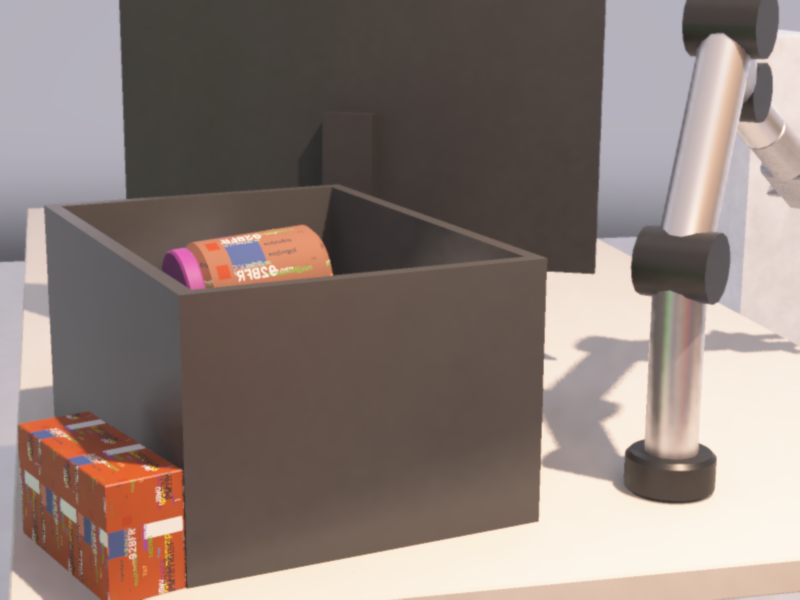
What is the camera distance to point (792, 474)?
1316 mm

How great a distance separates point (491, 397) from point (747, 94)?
468 mm

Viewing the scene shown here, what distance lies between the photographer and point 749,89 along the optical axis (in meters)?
1.42

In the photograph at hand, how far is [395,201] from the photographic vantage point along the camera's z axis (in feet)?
5.31

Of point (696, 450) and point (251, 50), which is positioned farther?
point (251, 50)

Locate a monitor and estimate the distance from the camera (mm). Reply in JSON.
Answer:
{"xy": [377, 108], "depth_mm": 1600}

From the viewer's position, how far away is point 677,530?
118.7cm

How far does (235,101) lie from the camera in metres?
1.63

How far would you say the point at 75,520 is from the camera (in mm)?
1073

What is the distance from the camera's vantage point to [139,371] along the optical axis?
1.13 metres

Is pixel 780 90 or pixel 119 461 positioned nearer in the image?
pixel 119 461

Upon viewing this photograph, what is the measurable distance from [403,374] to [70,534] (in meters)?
0.27

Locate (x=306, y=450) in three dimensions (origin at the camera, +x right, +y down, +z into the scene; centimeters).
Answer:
(-6.9, 11.2, 109.2)

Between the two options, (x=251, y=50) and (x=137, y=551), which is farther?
(x=251, y=50)

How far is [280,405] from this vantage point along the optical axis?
1075 millimetres

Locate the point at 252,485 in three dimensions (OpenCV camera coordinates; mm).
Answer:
(-108, 136, 1079)

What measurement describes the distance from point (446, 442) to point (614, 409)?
39.5 centimetres
